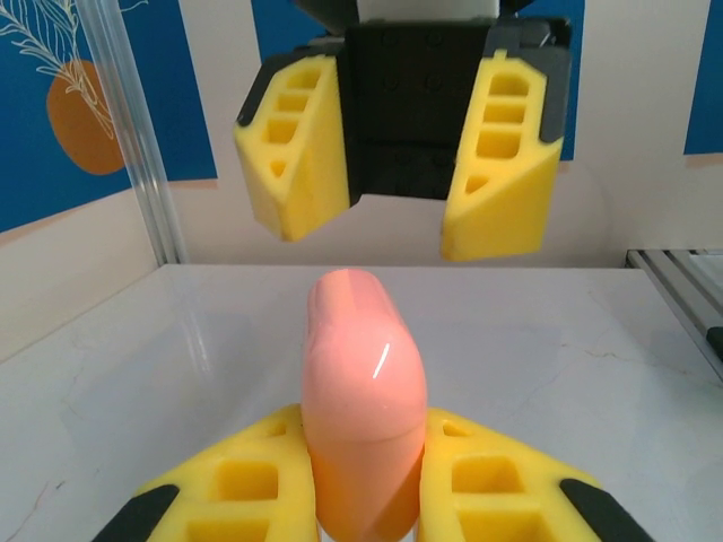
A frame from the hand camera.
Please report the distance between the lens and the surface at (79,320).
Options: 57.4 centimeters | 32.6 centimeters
57.4 centimeters
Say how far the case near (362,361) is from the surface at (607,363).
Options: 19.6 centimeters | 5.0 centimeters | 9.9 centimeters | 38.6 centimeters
38.6 centimeters
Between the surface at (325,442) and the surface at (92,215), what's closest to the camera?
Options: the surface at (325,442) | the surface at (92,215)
the surface at (325,442)
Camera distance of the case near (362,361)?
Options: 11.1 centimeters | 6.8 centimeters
6.8 centimeters
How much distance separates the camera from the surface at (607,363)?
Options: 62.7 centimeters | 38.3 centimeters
38.3 centimeters
